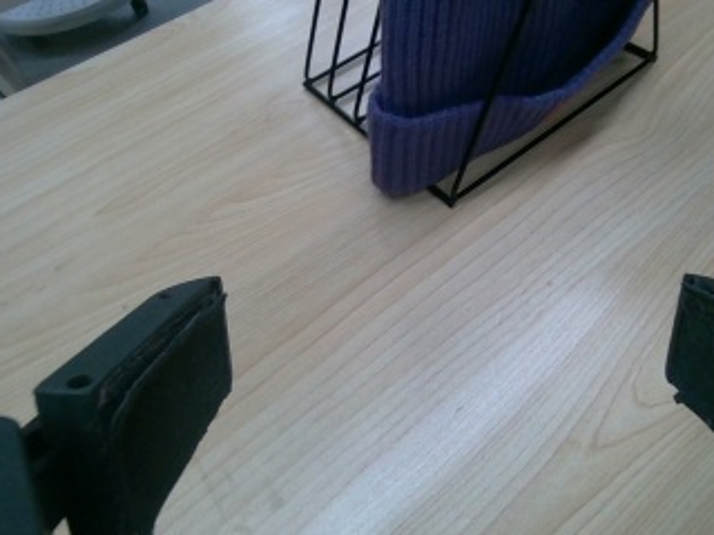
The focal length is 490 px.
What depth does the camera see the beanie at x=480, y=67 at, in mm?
240 millimeters
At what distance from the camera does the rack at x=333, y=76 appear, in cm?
34.5 centimeters
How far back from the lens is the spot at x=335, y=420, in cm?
22.0 centimeters
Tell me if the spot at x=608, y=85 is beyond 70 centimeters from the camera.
no
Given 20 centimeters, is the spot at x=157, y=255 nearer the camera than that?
no
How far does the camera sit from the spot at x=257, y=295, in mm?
264 millimeters
